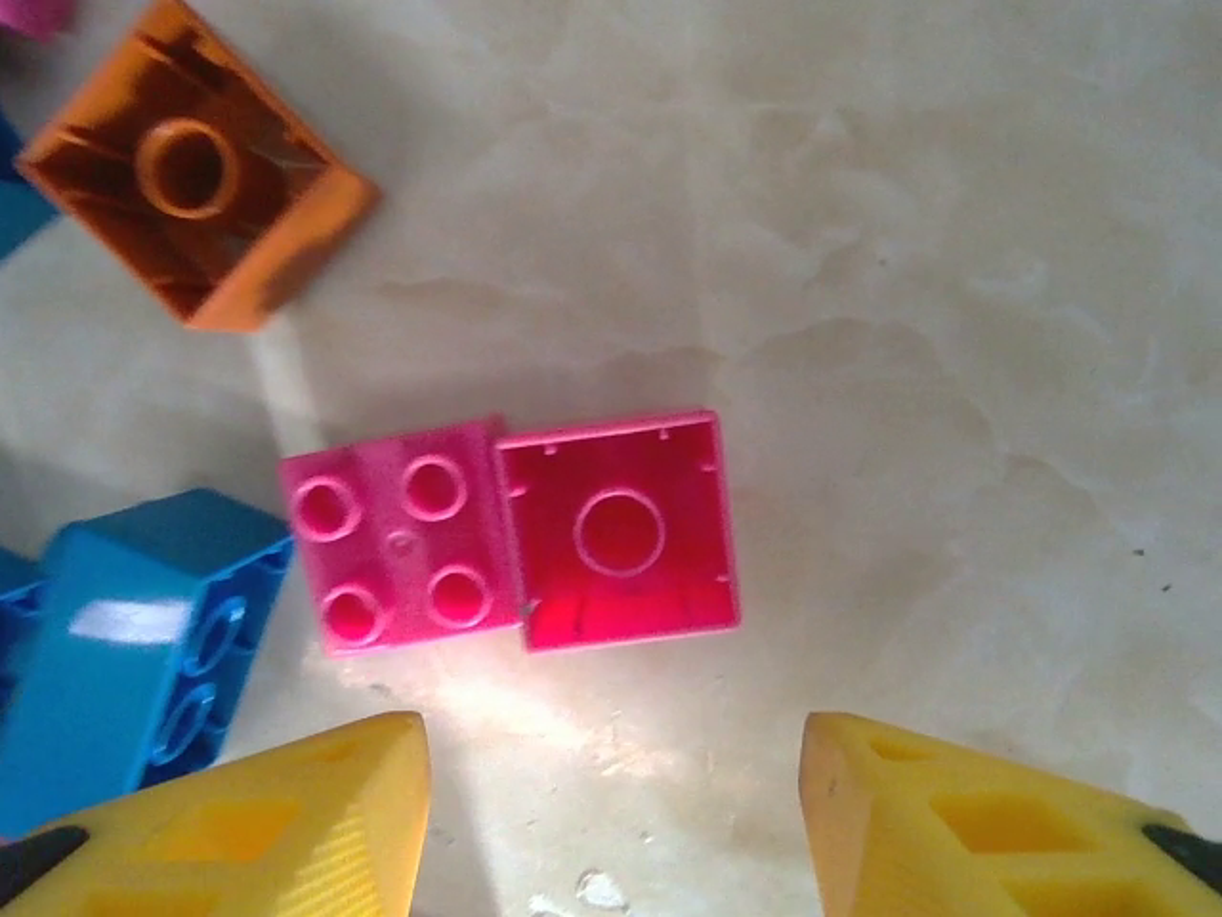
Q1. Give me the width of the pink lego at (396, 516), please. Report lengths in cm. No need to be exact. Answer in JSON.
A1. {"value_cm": 3}

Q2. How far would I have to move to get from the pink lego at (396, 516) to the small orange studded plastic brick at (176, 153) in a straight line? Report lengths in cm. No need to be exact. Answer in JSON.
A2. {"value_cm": 6}

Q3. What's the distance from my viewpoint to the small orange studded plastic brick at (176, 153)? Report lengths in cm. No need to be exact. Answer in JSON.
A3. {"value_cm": 10}

